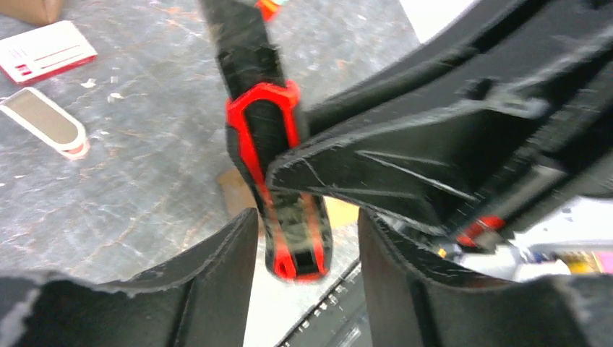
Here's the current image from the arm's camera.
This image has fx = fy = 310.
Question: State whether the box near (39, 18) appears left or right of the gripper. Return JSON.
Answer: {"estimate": "left"}

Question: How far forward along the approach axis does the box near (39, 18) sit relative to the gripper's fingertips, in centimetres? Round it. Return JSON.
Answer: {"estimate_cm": 21}

